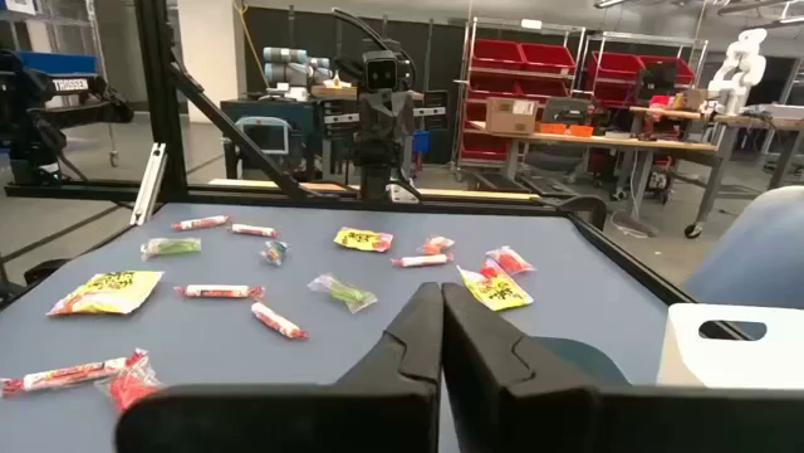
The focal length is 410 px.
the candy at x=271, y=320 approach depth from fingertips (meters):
0.24
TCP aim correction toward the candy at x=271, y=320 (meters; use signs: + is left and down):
[0.14, 0.17]
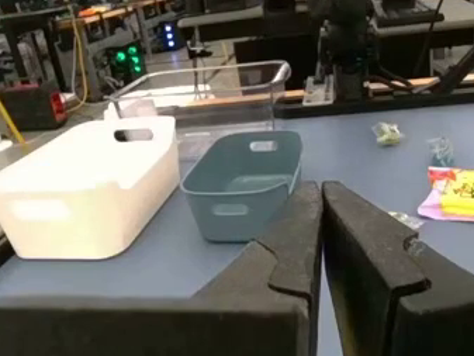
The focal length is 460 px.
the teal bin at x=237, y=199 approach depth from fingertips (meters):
0.26
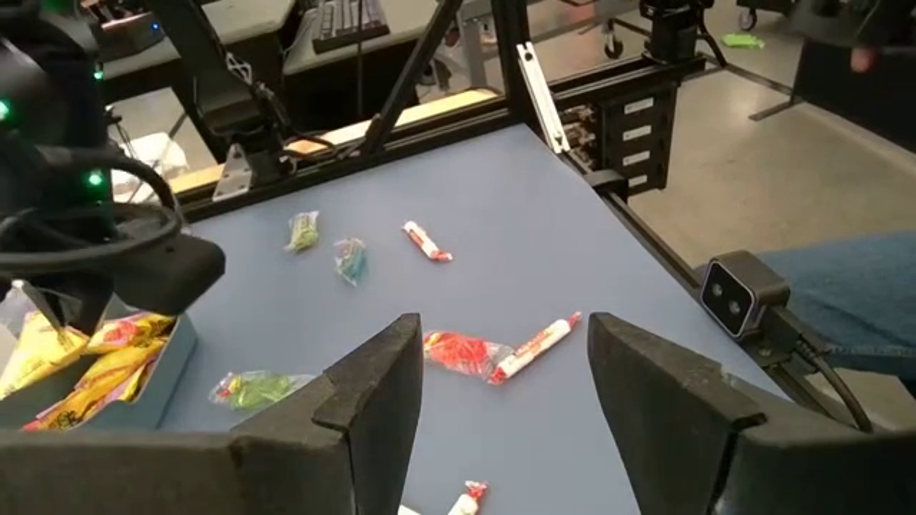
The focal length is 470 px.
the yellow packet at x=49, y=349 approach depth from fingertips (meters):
0.22
